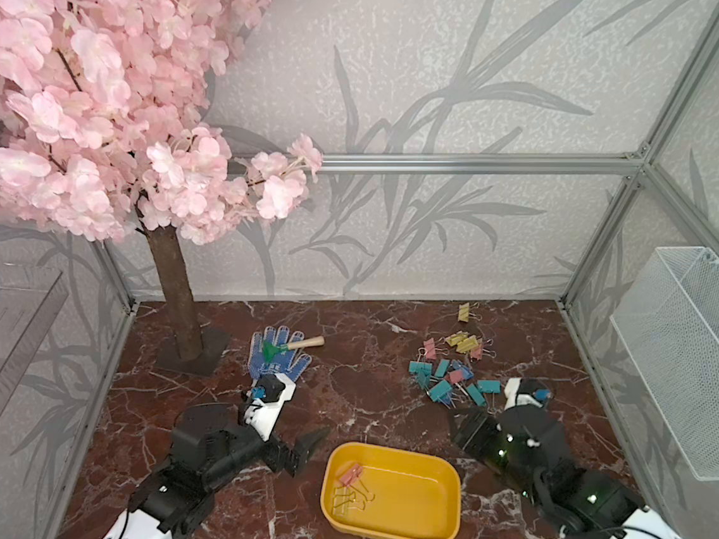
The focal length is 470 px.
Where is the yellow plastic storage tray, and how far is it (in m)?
(419, 495), 0.898 m
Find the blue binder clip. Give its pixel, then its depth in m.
(456, 365), 1.057 m
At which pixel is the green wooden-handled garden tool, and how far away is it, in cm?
(271, 350), 111.6 cm
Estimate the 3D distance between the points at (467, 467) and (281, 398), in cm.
48.4
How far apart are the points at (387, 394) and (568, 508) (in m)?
0.543
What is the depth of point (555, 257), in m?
1.186
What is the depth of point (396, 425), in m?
0.997
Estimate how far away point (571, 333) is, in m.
1.182
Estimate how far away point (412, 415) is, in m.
1.013
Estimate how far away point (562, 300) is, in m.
1.271
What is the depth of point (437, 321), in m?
1.190
